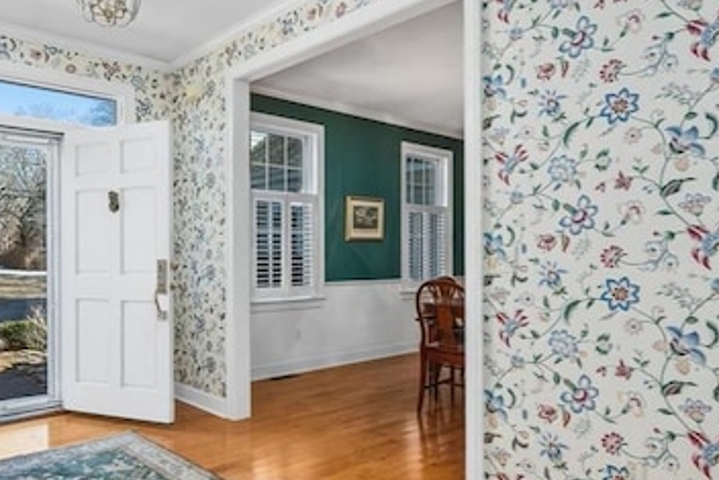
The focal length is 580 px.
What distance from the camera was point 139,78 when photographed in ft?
14.2

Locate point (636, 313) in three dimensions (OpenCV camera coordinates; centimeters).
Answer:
(94, 26, 211)

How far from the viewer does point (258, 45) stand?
3740mm

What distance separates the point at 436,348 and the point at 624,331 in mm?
2036

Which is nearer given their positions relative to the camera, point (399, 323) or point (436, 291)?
point (436, 291)

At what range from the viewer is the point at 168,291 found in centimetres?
368

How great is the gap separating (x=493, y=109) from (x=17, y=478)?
2.85 meters

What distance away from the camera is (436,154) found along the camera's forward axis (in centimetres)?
715

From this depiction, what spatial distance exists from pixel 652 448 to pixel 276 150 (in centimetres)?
420

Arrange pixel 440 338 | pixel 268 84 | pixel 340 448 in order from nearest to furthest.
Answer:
pixel 340 448, pixel 440 338, pixel 268 84

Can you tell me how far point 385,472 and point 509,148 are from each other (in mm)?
1748

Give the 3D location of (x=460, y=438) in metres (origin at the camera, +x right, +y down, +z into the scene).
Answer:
(0.60, 1.23, 3.61)

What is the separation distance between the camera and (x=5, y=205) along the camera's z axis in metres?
4.61

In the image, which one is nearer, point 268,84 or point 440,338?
point 440,338

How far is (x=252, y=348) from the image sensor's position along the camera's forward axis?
5.26 m

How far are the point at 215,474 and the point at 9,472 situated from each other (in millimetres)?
1067

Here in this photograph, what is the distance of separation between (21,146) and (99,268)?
109cm

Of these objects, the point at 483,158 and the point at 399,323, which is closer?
the point at 483,158

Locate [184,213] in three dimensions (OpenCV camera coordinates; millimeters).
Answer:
(-1358, -201, 4315)

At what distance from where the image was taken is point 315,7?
3.37 m

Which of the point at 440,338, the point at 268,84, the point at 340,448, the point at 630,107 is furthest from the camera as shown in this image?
the point at 268,84

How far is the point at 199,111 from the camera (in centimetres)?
423

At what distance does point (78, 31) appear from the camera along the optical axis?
3780 mm
